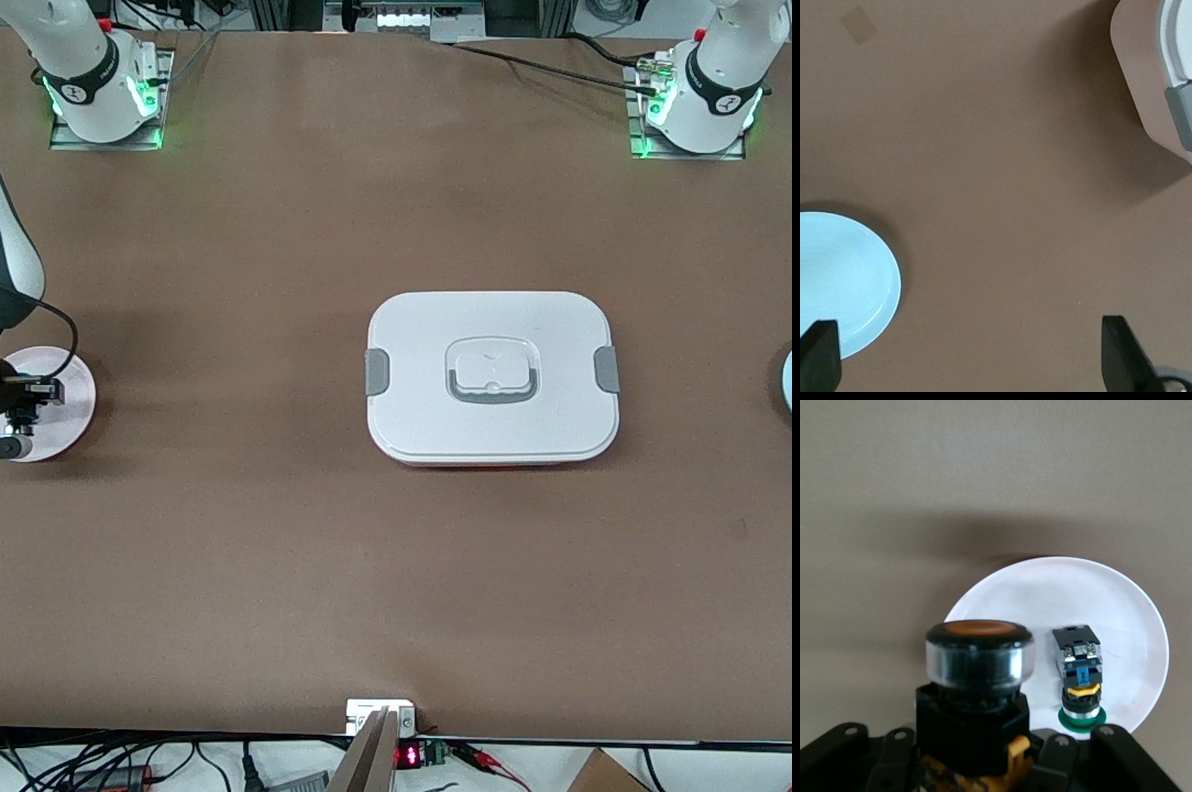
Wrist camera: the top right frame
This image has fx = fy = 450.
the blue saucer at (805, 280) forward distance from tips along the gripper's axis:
31 centimeters
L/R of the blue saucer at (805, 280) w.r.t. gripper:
left
